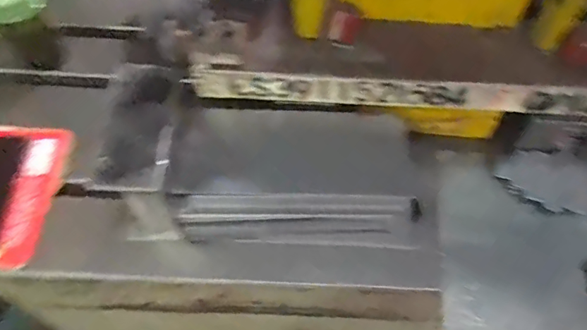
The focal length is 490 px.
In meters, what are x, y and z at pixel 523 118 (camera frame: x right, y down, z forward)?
(0.305, -0.061, 0.626)

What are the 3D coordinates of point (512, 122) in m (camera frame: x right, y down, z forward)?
(0.295, -0.057, 0.638)

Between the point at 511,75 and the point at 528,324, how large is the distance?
33.5cm

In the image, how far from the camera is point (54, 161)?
2.260 feet

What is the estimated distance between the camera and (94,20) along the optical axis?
903mm

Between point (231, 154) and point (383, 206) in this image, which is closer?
point (383, 206)

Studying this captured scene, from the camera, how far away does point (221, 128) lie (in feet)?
2.64

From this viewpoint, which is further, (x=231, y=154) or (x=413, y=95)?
(x=231, y=154)

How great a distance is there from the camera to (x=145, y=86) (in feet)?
1.95

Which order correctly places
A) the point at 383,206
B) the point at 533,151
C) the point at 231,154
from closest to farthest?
the point at 383,206 → the point at 533,151 → the point at 231,154

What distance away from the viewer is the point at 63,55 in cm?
81.0

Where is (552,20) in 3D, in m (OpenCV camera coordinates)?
(0.323, -0.179, 0.593)

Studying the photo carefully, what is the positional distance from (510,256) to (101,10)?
2.536ft

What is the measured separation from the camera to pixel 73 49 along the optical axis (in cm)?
81.9

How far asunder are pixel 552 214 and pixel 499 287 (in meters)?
0.12

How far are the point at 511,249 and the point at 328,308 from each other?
258 mm

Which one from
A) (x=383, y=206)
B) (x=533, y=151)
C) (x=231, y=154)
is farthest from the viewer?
(x=231, y=154)

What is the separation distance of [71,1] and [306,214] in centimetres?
60.0

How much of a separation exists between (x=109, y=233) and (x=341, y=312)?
1.080 feet

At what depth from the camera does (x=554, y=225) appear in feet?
2.01

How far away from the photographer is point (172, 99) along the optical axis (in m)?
0.60

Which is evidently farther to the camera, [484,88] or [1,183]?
[1,183]

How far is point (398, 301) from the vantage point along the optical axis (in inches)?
24.12
